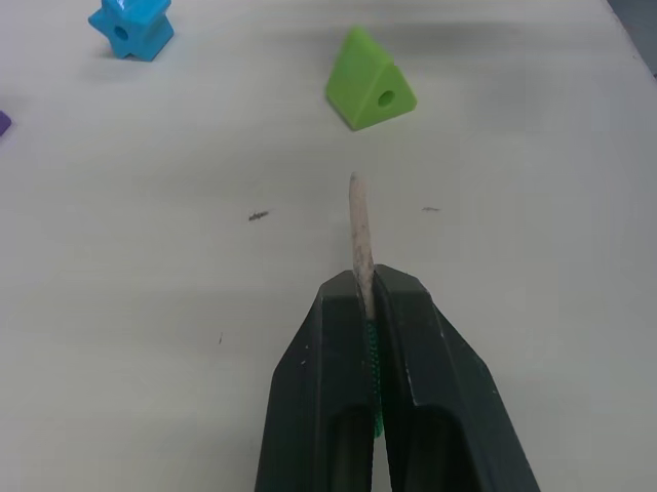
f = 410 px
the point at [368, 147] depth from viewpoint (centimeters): 16
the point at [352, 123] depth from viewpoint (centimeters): 17
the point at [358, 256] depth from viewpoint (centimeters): 10
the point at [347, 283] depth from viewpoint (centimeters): 8
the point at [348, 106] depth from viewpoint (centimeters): 17
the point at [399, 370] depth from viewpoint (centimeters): 6
